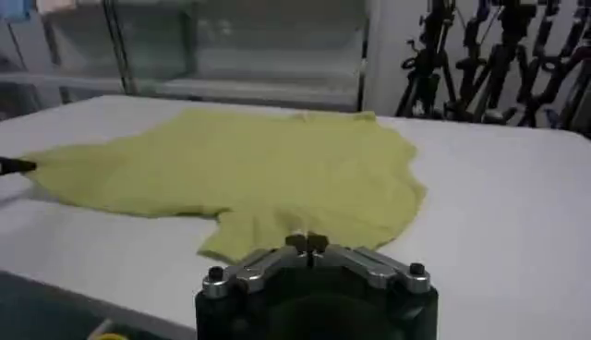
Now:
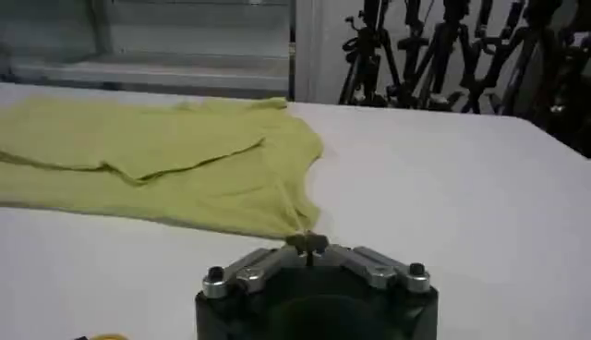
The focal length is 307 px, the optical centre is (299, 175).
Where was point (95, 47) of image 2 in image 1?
[185, 66]
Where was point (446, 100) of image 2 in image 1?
[501, 115]
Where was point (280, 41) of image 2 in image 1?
[346, 61]
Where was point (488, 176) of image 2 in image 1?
[538, 173]
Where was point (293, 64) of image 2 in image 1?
[362, 81]
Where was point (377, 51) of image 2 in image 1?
[435, 70]
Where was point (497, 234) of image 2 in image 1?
[542, 208]
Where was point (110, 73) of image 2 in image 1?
[204, 88]
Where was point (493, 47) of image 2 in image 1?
[552, 66]
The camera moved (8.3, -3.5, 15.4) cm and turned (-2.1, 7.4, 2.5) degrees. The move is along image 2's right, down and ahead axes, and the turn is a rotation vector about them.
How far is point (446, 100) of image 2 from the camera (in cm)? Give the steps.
In image 1: (501, 115)
Lens distortion: small
Without the rotation = (501, 115) rotated by (2.1, -7.4, -2.5) degrees = (447, 101)
Parallax in x = 447 − 446 = 1 px, too small to triangulate
Depth by eye ≈ 115.4 cm
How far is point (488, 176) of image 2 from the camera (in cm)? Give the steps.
In image 1: (538, 173)
Lens distortion: small
Without the rotation = (538, 173) rotated by (2.1, -7.4, -2.5) degrees = (480, 154)
Parallax in y = 154 − 176 = -22 px
Pixels from centre = 154 − 175 = -21 px
Depth = (focal length × move down − pixels from centre × move ahead) / parallax = (307 × (-3.5) − (-21) × 15.4) / (-22) = (-1074.5 − (-323.4)) / (-22) = -751.1 / (-22) = 34.1 cm
